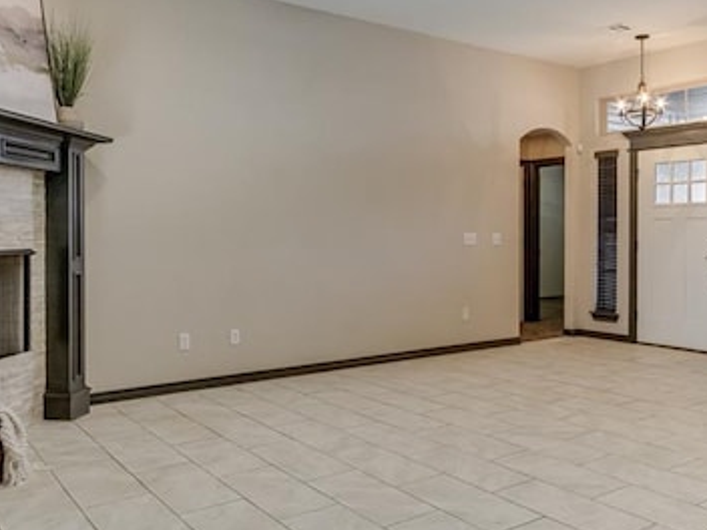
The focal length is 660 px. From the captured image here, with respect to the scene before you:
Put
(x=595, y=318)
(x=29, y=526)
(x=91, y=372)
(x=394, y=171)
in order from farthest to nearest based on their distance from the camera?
1. (x=595, y=318)
2. (x=394, y=171)
3. (x=91, y=372)
4. (x=29, y=526)

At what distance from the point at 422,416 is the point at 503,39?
412cm

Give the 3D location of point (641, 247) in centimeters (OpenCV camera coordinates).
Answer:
(314, -20, 765)

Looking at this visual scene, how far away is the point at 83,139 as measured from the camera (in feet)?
13.4

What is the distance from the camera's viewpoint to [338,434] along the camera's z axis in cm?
402

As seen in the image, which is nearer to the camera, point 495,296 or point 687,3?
point 687,3

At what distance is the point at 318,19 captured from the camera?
5708 mm

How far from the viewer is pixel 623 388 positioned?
5.50 meters

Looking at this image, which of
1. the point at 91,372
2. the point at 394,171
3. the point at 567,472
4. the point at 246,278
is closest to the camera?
the point at 567,472

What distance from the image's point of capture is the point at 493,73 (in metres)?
7.21

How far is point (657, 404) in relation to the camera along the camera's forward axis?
500cm

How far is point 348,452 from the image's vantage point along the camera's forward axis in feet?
12.1

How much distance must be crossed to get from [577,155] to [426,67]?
8.40 feet

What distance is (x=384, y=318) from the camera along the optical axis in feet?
20.7

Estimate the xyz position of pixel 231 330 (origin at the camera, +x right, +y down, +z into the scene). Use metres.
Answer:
(-0.99, 0.52, 5.21)

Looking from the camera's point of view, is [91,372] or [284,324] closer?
[91,372]

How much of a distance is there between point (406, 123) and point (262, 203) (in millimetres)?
1862

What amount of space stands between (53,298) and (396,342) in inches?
132

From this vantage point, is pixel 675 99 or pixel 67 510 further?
pixel 675 99

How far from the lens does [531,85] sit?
7.62 m

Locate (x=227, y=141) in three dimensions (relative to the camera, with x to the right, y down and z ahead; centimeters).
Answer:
(-101, -99, 516)

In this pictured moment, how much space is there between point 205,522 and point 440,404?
2445mm

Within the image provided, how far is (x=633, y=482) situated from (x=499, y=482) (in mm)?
656
